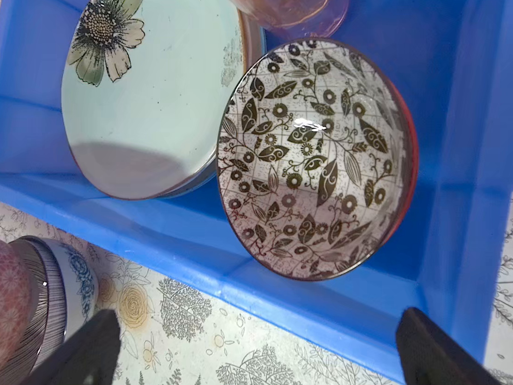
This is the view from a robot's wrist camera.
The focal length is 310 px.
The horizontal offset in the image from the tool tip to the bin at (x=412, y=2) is 110 millimeters right.
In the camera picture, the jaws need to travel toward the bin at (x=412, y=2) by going up.
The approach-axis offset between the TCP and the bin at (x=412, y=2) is 175 millimeters.
